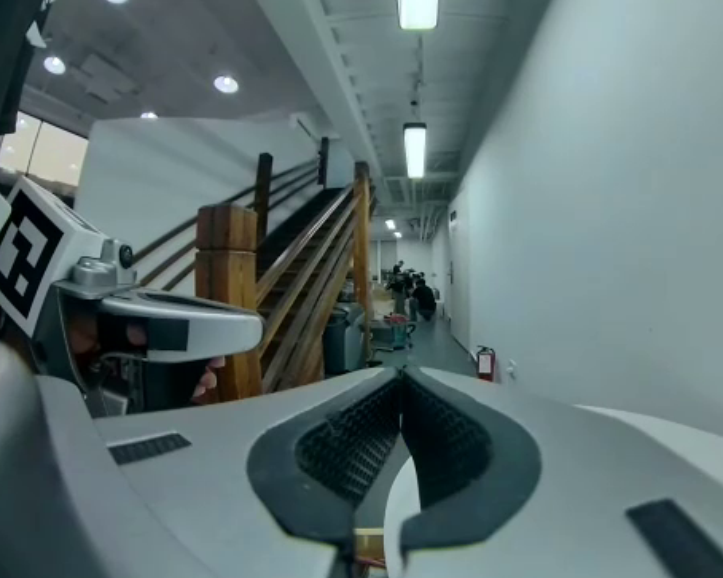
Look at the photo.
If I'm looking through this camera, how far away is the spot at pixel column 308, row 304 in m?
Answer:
1.57 metres
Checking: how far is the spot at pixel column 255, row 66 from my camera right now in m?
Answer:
1.90 metres
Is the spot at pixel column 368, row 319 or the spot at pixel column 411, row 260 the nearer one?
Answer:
The spot at pixel column 368, row 319
